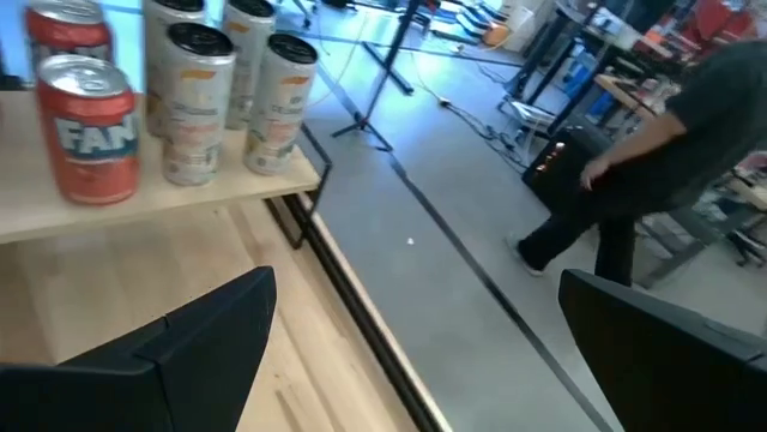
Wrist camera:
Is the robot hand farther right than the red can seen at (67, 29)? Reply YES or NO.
YES
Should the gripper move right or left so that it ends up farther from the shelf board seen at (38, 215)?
right
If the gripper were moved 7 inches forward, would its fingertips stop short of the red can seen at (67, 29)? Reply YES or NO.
YES
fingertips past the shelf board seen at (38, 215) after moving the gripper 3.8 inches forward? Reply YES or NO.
NO
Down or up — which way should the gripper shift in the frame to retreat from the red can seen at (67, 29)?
down
